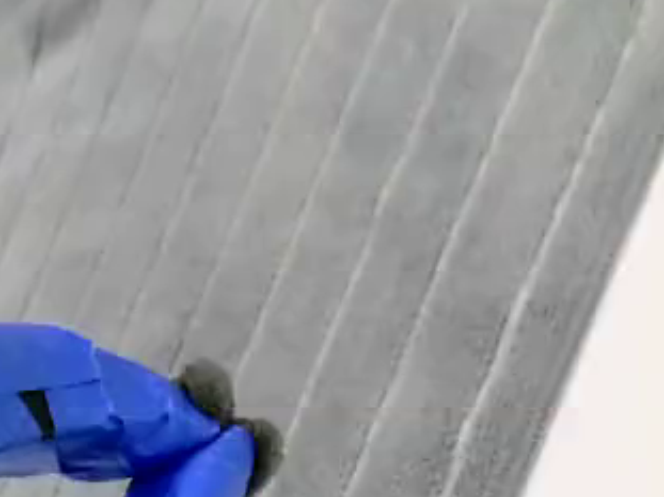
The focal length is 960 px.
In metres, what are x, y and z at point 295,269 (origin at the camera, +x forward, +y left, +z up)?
(0.252, 0.009, -0.006)

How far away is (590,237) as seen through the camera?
0.22m

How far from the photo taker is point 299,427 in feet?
0.77

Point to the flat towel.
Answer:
(349, 148)

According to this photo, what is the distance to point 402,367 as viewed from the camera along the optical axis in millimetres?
228

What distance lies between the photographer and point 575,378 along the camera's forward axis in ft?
0.70

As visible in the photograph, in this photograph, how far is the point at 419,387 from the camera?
22.4cm

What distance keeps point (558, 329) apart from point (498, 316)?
1.4 cm

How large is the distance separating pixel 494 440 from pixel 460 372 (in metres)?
0.02

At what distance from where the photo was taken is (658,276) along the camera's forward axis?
213 millimetres

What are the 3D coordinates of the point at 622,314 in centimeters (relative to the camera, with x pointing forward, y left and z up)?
(21.3, -6.4, -1.5)

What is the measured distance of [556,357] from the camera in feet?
0.70

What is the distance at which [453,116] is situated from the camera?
0.803ft

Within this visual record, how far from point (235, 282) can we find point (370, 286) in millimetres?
40

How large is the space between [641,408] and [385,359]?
0.194 ft
